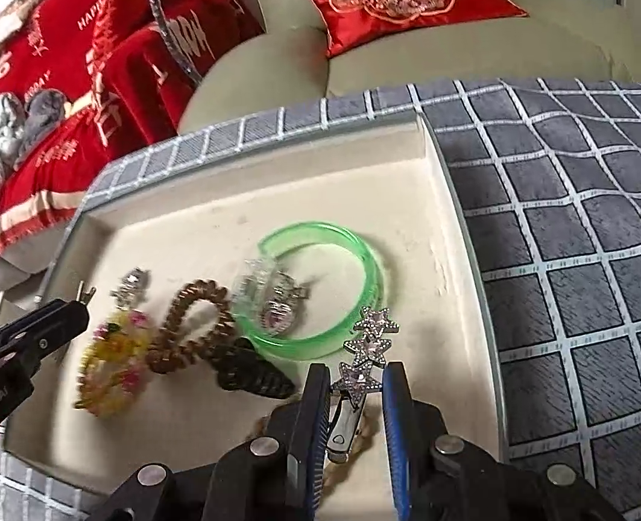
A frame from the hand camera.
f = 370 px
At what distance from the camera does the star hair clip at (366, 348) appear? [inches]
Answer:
About 5.2 inches
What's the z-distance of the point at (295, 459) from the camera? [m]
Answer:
About 0.071 metres
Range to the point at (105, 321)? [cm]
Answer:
About 22.9 centimetres
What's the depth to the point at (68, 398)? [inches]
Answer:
About 7.9 inches
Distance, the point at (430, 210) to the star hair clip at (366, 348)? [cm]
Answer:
About 10.3 centimetres
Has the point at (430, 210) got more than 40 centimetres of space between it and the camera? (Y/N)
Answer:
N
